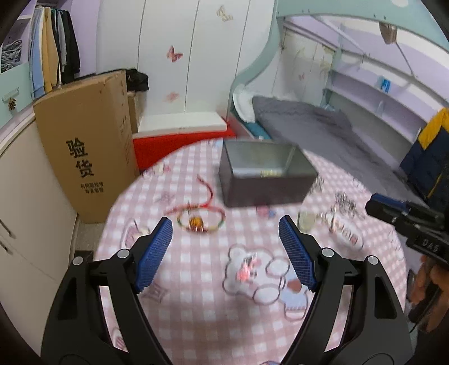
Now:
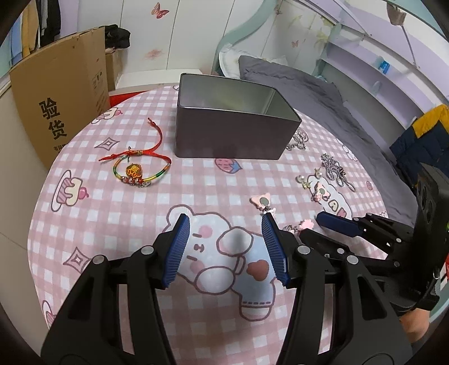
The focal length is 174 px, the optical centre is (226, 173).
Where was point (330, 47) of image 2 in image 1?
[334, 75]
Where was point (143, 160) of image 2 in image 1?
[201, 212]
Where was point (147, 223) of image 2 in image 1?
[213, 260]
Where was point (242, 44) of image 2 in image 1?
[253, 83]
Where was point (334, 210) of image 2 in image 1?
[347, 237]
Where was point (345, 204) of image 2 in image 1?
[356, 231]
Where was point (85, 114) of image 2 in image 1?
[114, 157]
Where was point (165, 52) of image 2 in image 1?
[182, 95]
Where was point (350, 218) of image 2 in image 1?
[360, 242]
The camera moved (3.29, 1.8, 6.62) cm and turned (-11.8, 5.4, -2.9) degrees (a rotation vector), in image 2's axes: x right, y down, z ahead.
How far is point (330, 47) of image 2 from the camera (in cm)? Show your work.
In image 1: (334, 75)
Lens distortion: too large to triangulate
Estimated depth ≈ 124.5 cm
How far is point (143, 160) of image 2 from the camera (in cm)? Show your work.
In image 1: (201, 212)
Lens distortion: too large to triangulate
Estimated depth ≈ 18.0 cm
